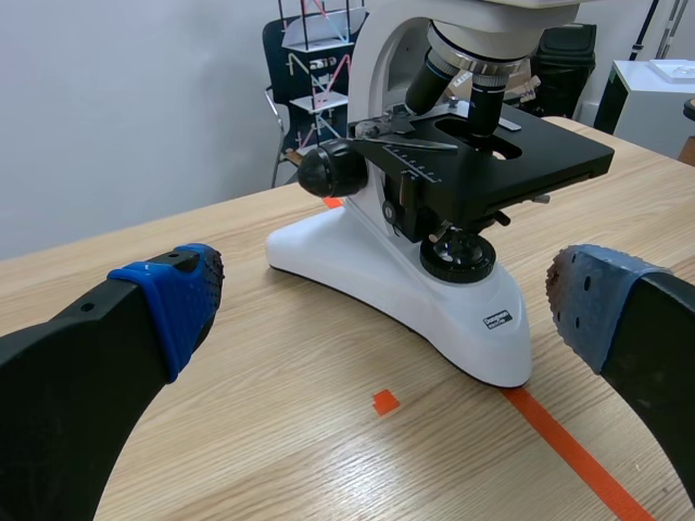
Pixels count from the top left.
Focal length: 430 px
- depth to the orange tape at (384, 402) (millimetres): 350
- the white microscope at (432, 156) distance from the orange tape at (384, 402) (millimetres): 198
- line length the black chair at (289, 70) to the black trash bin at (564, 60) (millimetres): 1575
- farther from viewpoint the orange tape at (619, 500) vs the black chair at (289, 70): black chair
